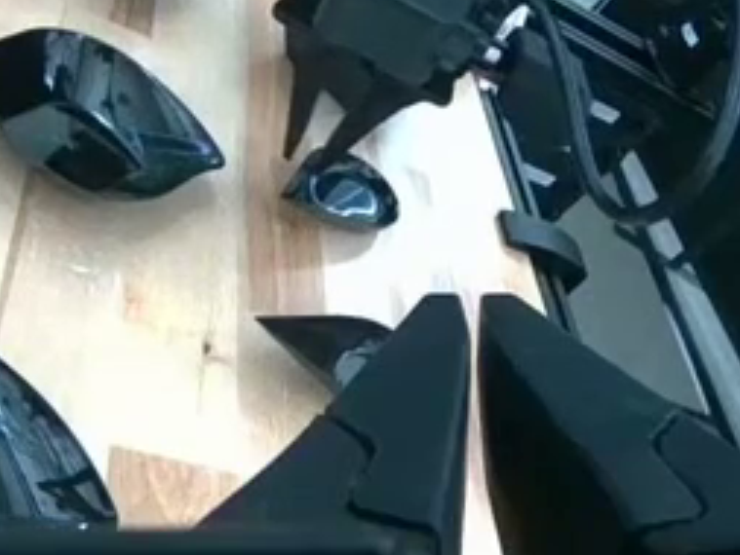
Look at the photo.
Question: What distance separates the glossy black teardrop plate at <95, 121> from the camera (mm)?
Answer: 364 mm

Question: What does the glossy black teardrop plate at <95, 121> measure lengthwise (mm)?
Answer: 85 mm

